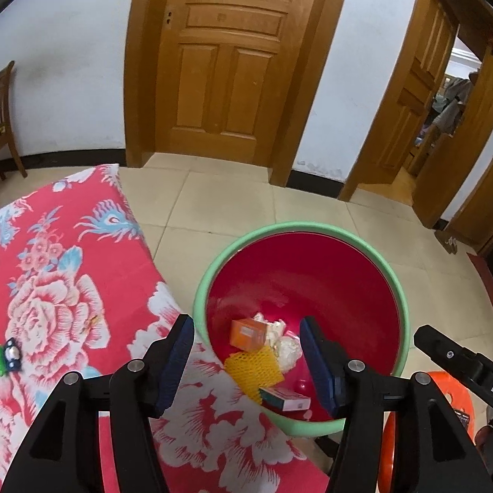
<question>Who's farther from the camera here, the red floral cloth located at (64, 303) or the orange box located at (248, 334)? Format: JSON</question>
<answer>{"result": "orange box"}</answer>
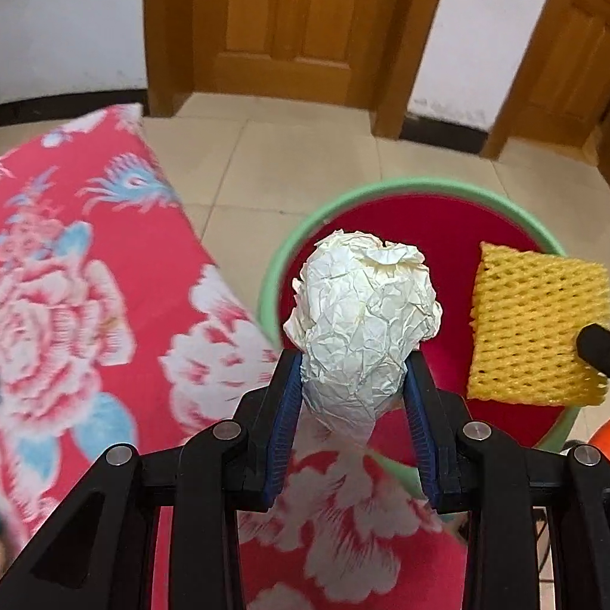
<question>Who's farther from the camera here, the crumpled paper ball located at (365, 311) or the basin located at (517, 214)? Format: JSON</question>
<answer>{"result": "basin"}</answer>
